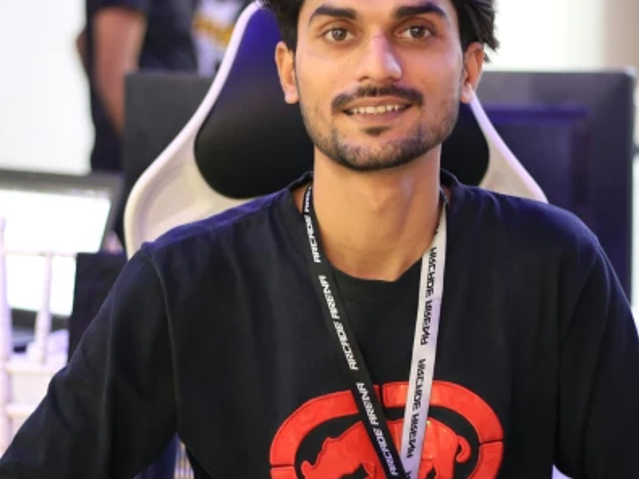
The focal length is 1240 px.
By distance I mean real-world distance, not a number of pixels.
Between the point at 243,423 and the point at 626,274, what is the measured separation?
31.3 inches

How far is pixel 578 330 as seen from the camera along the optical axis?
3.99ft

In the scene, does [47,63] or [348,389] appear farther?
[47,63]

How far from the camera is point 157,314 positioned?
1.20m

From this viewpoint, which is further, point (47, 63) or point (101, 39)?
point (47, 63)

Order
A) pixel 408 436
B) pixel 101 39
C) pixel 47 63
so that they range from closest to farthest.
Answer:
1. pixel 408 436
2. pixel 101 39
3. pixel 47 63

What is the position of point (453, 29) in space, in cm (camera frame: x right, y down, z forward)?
(13, -21, 124)

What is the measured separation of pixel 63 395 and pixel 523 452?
449 millimetres

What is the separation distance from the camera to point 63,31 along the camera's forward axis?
4330mm

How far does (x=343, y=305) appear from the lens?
3.92ft

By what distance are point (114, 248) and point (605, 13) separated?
399cm

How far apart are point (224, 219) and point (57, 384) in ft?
0.77

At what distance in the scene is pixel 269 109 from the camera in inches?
60.6

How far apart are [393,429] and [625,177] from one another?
2.47 feet

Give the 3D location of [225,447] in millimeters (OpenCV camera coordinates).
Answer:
(-90, 200, 1193)

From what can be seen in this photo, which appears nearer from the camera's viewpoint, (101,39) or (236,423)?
(236,423)

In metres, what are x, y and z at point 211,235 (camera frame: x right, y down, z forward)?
(-0.11, 0.00, 1.24)

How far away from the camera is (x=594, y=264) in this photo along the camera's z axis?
1.24 metres

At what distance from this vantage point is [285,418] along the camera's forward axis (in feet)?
3.86

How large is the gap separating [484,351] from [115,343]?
13.9 inches

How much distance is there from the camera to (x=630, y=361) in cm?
121

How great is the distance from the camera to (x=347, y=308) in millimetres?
1200

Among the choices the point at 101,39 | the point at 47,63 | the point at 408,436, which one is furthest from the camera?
the point at 47,63
